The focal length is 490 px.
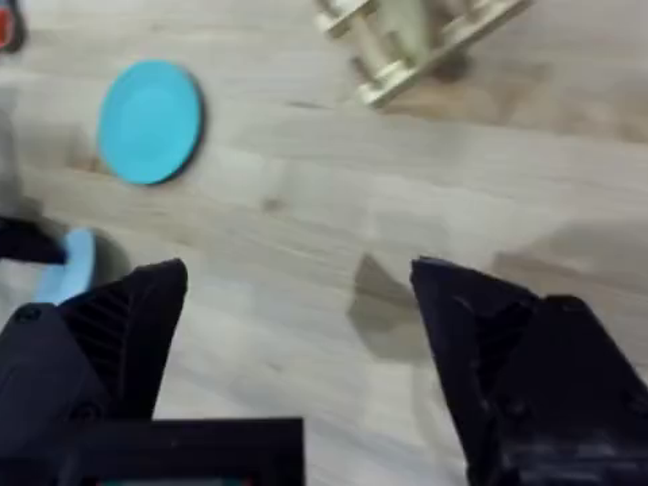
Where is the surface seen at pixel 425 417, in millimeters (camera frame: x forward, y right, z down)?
(351, 71, 122)

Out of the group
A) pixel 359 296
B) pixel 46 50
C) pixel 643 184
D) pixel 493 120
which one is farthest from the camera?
pixel 46 50

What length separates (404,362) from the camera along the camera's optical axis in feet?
1.174

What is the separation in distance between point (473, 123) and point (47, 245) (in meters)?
0.386

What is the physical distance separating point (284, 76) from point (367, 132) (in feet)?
0.292

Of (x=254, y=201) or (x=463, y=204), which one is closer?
(x=463, y=204)

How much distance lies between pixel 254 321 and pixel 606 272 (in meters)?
0.251

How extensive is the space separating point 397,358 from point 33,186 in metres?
0.410

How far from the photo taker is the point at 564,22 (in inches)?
13.04

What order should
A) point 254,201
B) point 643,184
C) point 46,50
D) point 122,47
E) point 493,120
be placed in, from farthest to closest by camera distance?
point 46,50 → point 122,47 → point 254,201 → point 493,120 → point 643,184

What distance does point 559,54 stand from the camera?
33.2 centimetres

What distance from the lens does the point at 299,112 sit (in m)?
0.396

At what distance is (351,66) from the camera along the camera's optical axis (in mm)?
382

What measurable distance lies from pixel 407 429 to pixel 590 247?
0.567ft

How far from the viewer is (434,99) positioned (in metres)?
0.358

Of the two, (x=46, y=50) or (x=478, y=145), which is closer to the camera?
(x=478, y=145)

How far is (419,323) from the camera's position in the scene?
0.355 metres

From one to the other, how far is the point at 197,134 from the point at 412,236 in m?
0.209

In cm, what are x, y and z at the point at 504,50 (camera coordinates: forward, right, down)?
(34.3, 12.3, -13.2)

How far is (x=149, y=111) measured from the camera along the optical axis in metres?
0.445

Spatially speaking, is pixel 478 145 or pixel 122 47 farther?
pixel 122 47

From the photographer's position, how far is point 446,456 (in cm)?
34.6

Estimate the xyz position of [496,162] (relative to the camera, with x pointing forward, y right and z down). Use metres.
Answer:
(0.342, 0.116, -0.055)
